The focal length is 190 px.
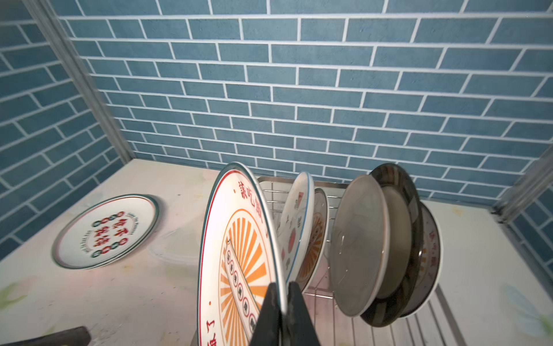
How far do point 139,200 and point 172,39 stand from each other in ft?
1.292

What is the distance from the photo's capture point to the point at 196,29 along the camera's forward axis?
0.439 metres

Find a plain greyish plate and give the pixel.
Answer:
[359,239]

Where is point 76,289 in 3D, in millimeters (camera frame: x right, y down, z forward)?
(-408, 201, 385)

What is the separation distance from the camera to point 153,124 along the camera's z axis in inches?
24.98

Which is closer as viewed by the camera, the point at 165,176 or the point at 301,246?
the point at 301,246

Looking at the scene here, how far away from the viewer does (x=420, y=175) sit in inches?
21.28

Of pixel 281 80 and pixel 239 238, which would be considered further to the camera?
pixel 281 80

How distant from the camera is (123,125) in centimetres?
66.7

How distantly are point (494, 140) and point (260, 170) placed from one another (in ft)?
1.977

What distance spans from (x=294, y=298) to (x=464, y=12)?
0.512 meters

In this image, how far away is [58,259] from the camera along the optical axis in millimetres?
400

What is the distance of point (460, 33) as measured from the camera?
13.87 inches

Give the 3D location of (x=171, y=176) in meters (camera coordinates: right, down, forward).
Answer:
(-0.361, -0.014, 0.636)

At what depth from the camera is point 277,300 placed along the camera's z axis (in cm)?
8.0

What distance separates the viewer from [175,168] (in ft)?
2.187

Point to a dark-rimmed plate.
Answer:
(401, 185)

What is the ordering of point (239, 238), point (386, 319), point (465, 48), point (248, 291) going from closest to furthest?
point (248, 291)
point (239, 238)
point (386, 319)
point (465, 48)

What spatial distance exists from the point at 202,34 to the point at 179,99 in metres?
0.185
